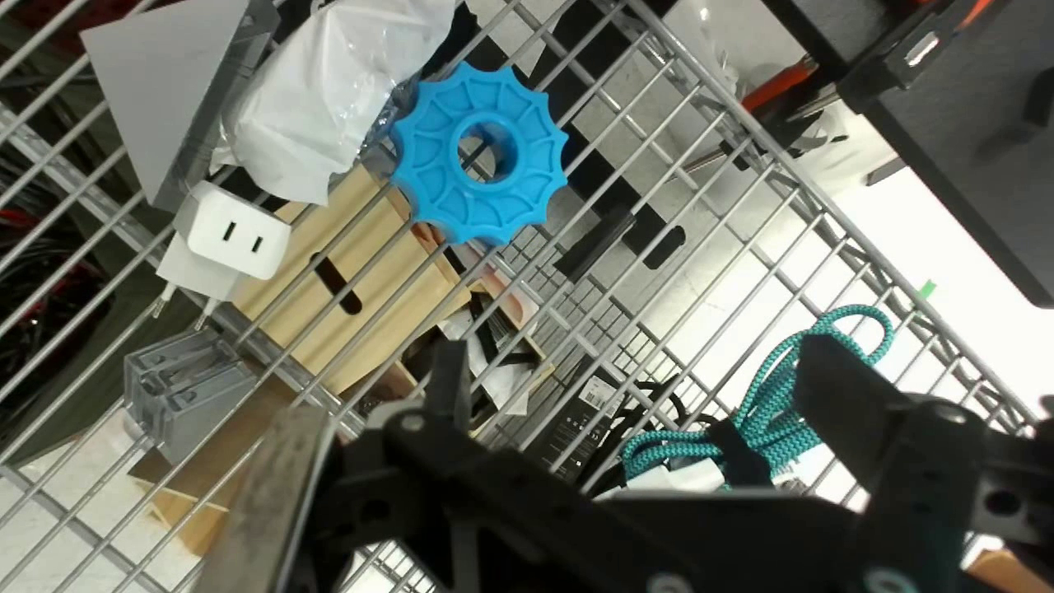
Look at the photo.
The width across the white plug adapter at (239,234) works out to 3.0 centimeters.
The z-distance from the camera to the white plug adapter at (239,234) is 26.2 centimeters.
